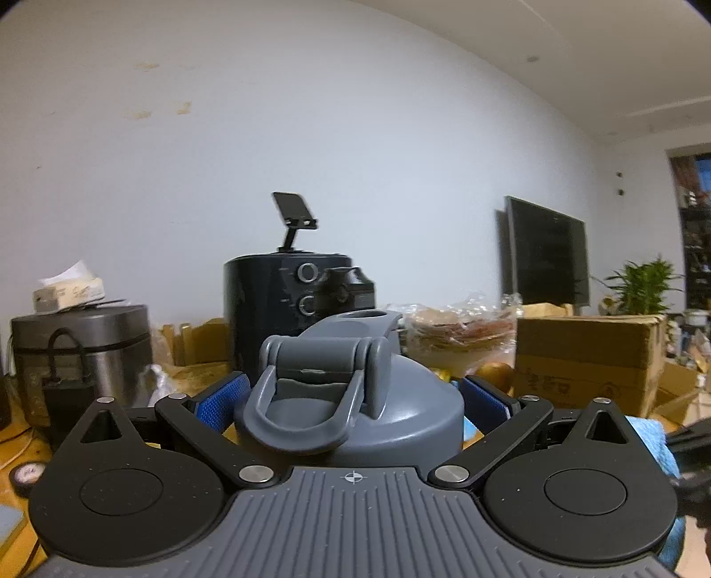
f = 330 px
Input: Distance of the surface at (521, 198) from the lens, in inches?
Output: 62.4 in
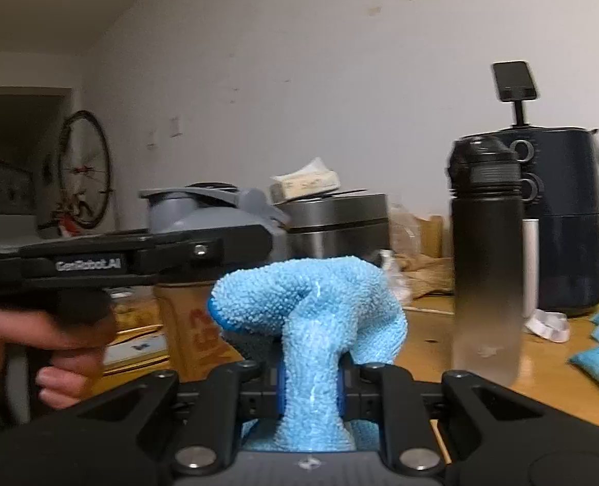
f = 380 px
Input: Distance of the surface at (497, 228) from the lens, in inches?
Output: 12.1 in
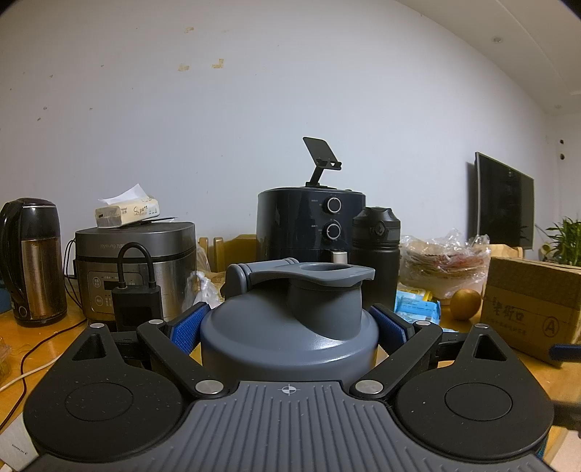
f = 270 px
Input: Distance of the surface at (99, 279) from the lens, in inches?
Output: 15.2 in
